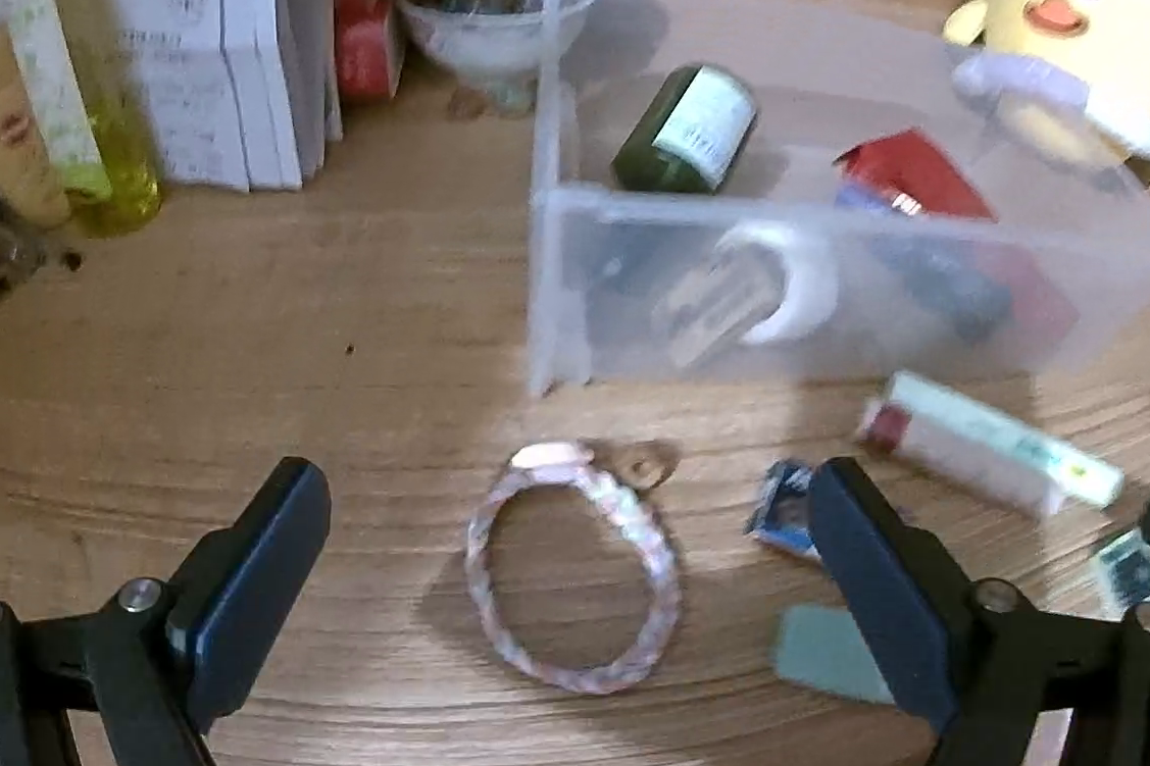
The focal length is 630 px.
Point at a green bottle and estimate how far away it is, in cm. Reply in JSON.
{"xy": [685, 146], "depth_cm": 20.9}
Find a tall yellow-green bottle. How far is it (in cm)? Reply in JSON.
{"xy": [96, 137], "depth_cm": 19.9}
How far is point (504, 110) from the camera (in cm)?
30.2
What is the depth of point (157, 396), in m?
0.177
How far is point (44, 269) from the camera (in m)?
0.209
